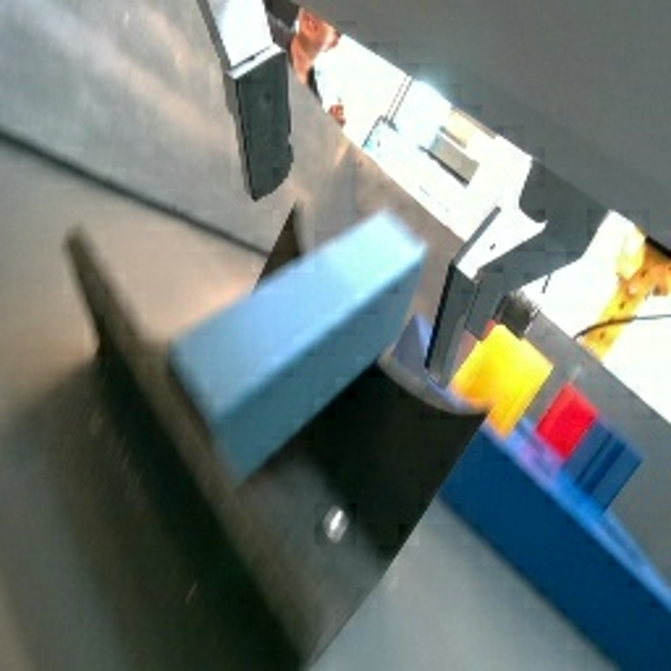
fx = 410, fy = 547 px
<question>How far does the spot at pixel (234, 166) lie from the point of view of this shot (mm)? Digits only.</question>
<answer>409</answer>
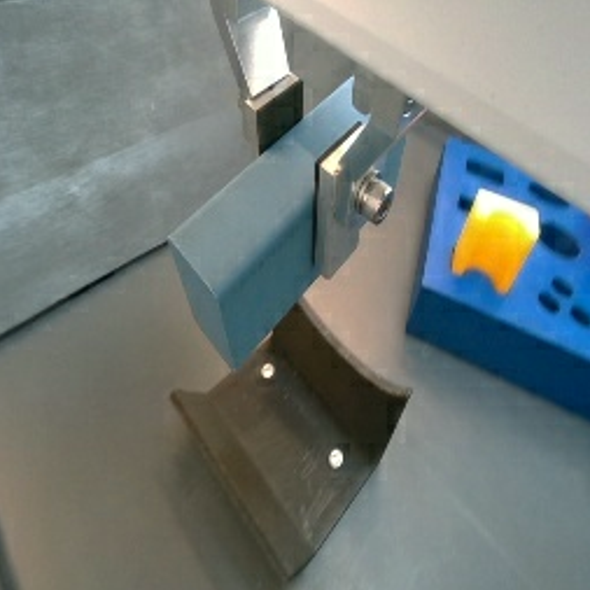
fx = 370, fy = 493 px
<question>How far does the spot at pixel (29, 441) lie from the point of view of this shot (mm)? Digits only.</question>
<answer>260</answer>
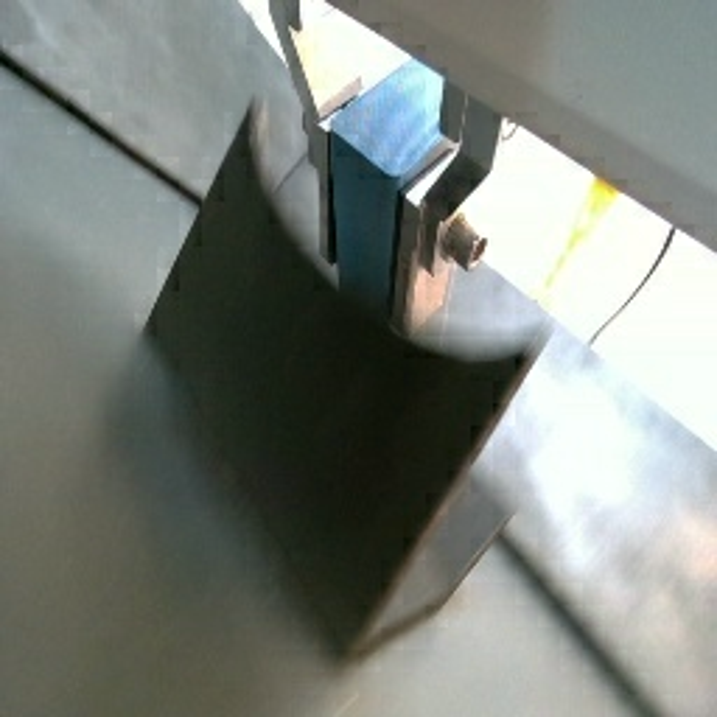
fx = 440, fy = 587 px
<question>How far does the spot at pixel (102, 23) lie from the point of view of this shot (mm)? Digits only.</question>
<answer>355</answer>
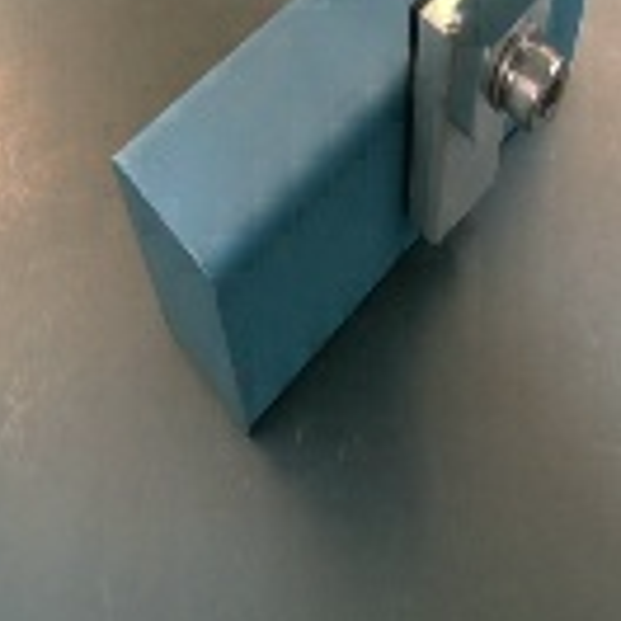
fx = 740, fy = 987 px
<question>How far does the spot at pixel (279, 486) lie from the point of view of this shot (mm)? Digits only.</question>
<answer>134</answer>
